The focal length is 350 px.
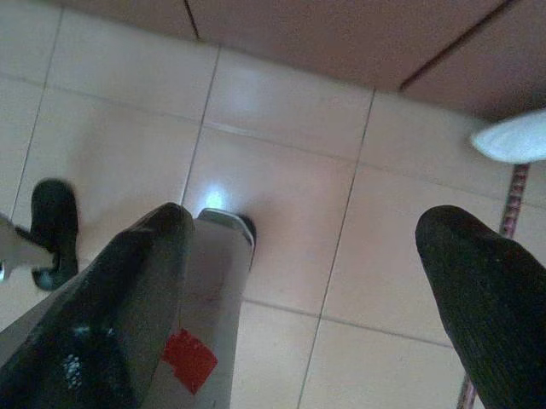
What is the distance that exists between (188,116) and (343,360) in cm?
53.0

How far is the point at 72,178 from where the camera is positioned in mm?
601

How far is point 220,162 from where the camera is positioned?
613 mm

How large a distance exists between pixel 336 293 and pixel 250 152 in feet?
0.998

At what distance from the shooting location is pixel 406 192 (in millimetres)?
637

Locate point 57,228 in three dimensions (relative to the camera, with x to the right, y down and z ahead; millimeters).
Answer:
(-345, 48, 550)

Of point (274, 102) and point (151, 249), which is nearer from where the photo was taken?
point (151, 249)

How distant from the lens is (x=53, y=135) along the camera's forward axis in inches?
23.33

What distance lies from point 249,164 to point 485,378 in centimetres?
56.4

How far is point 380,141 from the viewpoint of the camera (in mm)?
629

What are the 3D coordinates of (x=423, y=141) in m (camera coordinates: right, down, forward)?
(0.279, -0.106, 0.635)

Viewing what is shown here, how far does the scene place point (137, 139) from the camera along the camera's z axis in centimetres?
60.0

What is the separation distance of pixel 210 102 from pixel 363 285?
43.2cm

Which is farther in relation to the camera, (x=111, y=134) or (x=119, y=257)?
(x=111, y=134)

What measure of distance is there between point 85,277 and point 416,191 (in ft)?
2.132

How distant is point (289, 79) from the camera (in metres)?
0.611

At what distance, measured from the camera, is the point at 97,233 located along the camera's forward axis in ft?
2.004

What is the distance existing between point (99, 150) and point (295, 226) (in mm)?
370

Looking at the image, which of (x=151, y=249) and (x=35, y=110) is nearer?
(x=151, y=249)

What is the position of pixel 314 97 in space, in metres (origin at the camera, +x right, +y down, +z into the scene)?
(0.075, -0.181, 0.614)

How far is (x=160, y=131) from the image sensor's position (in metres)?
0.601
